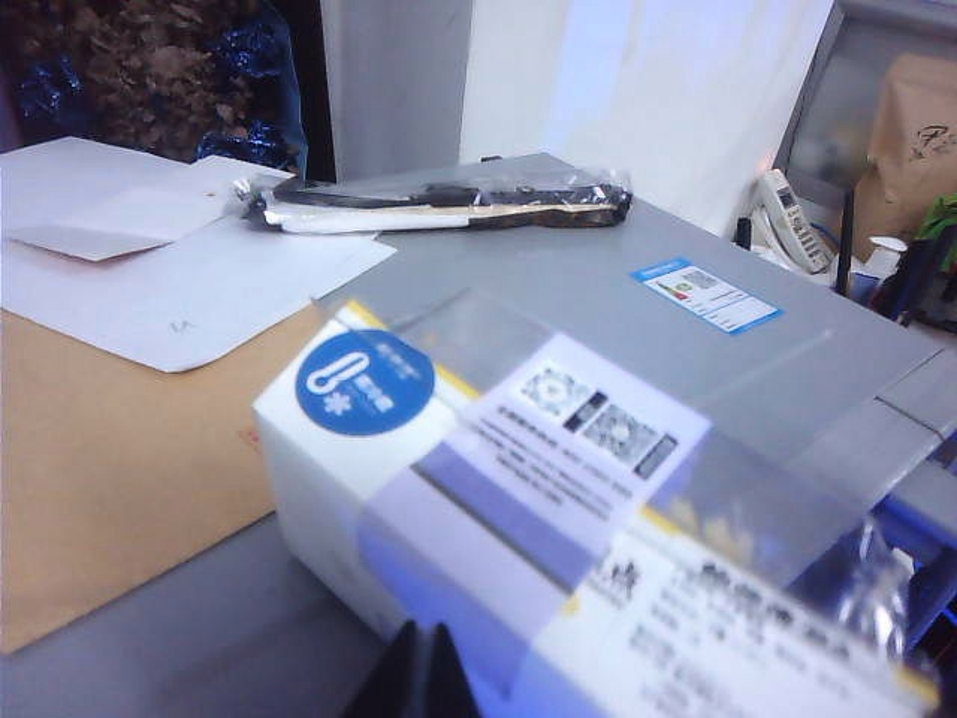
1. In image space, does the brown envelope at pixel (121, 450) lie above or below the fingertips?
Above
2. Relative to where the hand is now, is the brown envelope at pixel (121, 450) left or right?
Left
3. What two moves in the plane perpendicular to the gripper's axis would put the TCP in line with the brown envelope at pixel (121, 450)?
Left 10.4 cm; down 4.5 cm
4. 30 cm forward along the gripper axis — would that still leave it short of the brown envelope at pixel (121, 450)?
No
